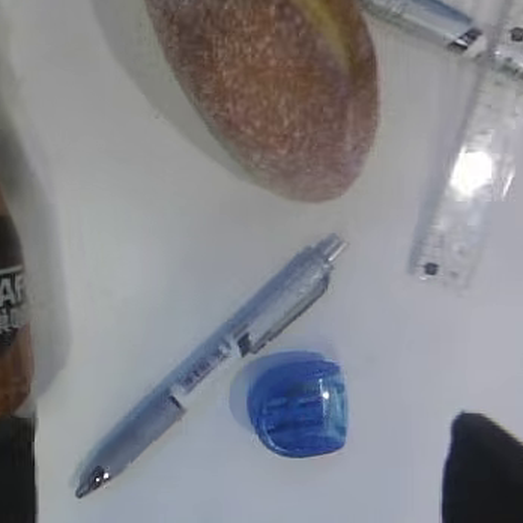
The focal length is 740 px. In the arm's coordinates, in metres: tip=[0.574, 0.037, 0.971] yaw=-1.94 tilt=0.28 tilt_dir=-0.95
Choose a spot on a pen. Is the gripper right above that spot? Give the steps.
Pen: pixel (212, 364)
Spot straight below the gripper: (164, 293)
Offset right in the picture ≈ 0.019 m
Offset up in the picture ≈ -0.027 m
Picture right, in the arm's axes = (cos(yaw), sin(yaw)) = (cos(-1.94), sin(-1.94)) = (-0.361, -0.933)
Picture up, in the arm's axes = (-sin(yaw), cos(yaw)) = (0.933, -0.361)
Move = offset right × picture right + offset up × picture up = 0.019 × (-0.361, -0.933) + (-0.027) × (0.933, -0.361) = (-0.032, -0.008) m
Target = tip + move = (0.574, 0.037) + (-0.032, -0.008) = (0.542, 0.029) m
Length of the move = √((-0.032)² + (-0.008)²) = 0.033 m
Lined up (within 0.02 m)? 0.033 ≥ 0.02, so no
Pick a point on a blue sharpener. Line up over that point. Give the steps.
Blue sharpener: pixel (295, 403)
Spot straight below the gripper: (164, 293)
Offset right in the picture ≈ 0.051 m
Offset up in the picture ≈ -0.043 m
Picture right, in the arm's axes = (cos(yaw), sin(yaw)) = (cos(-1.94), sin(-1.94)) = (-0.361, -0.933)
Picture up, in the arm's axes = (-sin(yaw), cos(yaw)) = (0.933, -0.361)
Move = offset right × picture right + offset up × picture up = 0.051 × (-0.361, -0.933) + (-0.043) × (0.933, -0.361) = (-0.059, -0.032) m
Target = tip + move = (0.574, 0.037) + (-0.059, -0.032) = (0.515, 0.005) m
Length of the move = √((-0.059)² + (-0.032)²) = 0.067 m
Lined up to begin with (within 0.02 m)? 0.067 ≥ 0.02, so no
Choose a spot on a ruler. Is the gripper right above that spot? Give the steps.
Ruler: pixel (498, 117)
Spot straight below the gripper: (164, 293)
Offset right in the picture ≈ 0.136 m
Offset up in the picture ≈ 0.071 m
Picture right, in the arm's axes = (cos(yaw), sin(yaw)) = (cos(-1.94), sin(-1.94)) = (-0.361, -0.933)
Picture up, in the arm's axes = (-sin(yaw), cos(yaw)) = (0.933, -0.361)
Move = offset right × picture right + offset up × picture up = 0.136 × (-0.361, -0.933) + 0.071 × (0.933, -0.361) = (0.017, -0.153) m
Target = tip + move = (0.574, 0.037) + (0.017, -0.153) = (0.591, -0.116) m
Length of the move = √(0.017² + (-0.153)²) = 0.154 m
Lined up (within 0.02 m)? 0.154 ≥ 0.02, so no
